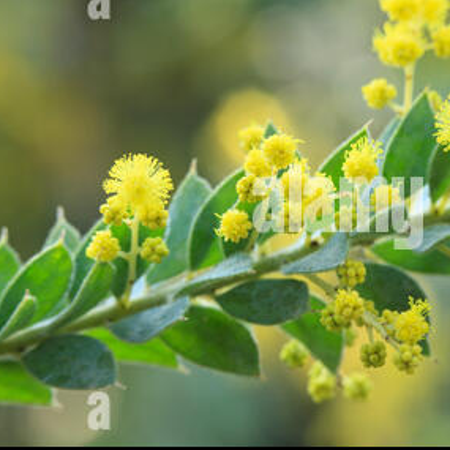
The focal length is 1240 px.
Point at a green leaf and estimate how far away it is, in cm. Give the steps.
Position in the image: (180, 226)
Endpoints: (161, 280), (195, 165)
Apparent size = sqrt((195 - 161)^2 + (280 - 165)^2) = 120 px
True size: about 2.0 cm
Depth = focal length * true size / apparent size = 1240 * 2.0 / 120 = 20.7 cm
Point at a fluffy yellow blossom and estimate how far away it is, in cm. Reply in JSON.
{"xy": [139, 183], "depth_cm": 18.2}
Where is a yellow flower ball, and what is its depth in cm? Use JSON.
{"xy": [362, 160], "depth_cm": 18.1}
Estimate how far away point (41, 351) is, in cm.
19.6
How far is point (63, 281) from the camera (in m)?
0.196
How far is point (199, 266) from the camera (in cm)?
19.9
